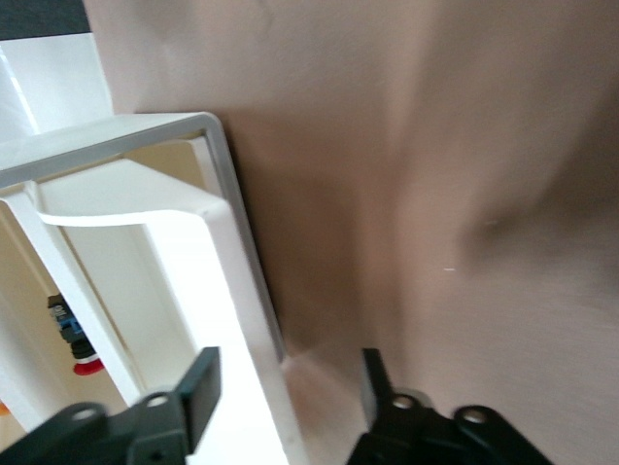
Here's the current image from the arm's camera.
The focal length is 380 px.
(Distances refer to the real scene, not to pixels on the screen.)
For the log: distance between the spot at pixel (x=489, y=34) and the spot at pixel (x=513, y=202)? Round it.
0.06 m

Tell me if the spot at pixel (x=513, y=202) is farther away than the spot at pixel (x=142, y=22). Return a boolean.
false

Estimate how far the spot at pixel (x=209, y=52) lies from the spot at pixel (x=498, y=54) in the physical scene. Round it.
0.24 m

